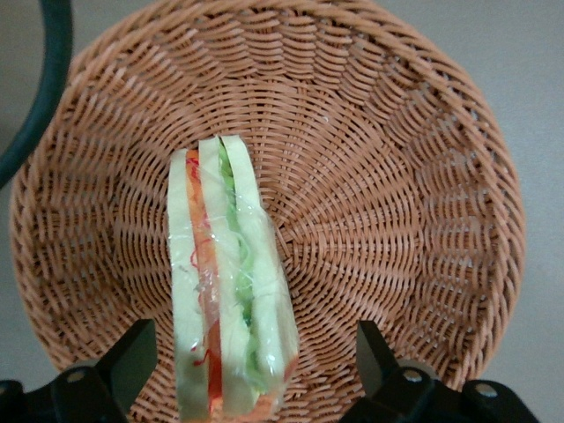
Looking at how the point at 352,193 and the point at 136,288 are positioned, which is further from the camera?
the point at 136,288

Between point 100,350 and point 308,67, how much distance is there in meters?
0.226

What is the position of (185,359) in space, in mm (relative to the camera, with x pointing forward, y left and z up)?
(137, 40, -58)

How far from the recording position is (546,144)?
0.227 metres

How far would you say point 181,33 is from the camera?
0.184 metres

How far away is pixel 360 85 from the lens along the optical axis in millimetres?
200

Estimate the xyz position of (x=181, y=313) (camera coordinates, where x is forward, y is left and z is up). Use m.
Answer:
(0.145, 0.043, -0.041)

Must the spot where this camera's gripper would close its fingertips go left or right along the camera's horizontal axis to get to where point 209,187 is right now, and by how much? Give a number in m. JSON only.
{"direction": "left", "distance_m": 0.027}

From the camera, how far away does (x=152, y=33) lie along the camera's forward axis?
0.581ft

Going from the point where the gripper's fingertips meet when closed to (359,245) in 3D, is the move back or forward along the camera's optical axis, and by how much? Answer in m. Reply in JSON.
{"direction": "forward", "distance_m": 0.060}

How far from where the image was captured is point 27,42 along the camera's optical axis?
234 millimetres

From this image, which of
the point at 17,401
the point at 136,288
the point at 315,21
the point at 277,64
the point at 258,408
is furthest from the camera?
the point at 136,288

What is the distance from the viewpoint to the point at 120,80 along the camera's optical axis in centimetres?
19.3

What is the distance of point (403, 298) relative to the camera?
23.5cm

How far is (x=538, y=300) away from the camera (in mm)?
246

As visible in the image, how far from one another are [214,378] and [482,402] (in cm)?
9.4

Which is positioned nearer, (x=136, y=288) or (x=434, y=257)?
(x=434, y=257)

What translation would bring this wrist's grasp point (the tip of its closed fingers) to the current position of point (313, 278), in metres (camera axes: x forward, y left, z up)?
(0.069, -0.032, 0.010)

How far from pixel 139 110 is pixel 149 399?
19.1 centimetres

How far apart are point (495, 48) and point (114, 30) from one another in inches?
9.03

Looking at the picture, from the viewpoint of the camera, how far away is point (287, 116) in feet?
0.716

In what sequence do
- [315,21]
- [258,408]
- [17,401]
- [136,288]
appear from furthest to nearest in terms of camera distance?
1. [136,288]
2. [315,21]
3. [258,408]
4. [17,401]

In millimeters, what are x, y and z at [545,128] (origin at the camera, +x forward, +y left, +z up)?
(226, -174, 58)

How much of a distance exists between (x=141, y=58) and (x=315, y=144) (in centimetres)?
11.2

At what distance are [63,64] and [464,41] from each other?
22.7 centimetres

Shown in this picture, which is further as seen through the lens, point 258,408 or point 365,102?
point 365,102

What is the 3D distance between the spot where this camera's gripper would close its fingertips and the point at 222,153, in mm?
96
